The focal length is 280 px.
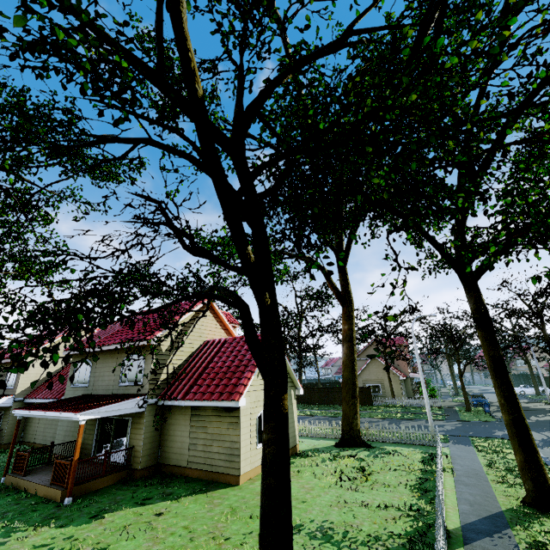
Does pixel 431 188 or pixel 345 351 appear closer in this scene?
pixel 431 188

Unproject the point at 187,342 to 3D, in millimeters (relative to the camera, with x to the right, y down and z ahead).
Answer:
(-5402, 4178, 17031)

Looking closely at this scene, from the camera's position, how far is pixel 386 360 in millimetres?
37062

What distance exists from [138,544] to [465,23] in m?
12.7

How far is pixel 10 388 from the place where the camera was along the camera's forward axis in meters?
21.5

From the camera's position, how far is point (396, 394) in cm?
3844

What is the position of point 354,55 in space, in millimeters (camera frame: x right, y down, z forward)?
(1843, -5090, 6375)

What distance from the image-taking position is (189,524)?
28.4 feet

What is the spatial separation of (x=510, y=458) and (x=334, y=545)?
12735 mm

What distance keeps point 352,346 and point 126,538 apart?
49.0ft

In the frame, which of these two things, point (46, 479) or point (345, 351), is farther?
point (345, 351)

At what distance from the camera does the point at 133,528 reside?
8602 mm

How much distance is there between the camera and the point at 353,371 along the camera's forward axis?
18422 millimetres

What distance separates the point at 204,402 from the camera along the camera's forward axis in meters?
13.0

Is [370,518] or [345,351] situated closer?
[370,518]

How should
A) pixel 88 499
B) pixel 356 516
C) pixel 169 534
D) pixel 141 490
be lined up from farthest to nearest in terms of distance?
pixel 141 490
pixel 88 499
pixel 356 516
pixel 169 534

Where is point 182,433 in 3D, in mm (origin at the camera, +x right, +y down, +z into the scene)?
(-4596, 7887, 13680)

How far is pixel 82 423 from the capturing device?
37.4ft

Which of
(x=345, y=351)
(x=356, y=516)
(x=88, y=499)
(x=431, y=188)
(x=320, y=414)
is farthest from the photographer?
(x=320, y=414)

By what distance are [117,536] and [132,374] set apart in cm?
799

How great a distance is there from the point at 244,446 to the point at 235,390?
7.81 feet

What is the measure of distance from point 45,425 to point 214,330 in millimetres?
13894

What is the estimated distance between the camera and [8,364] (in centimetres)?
2284
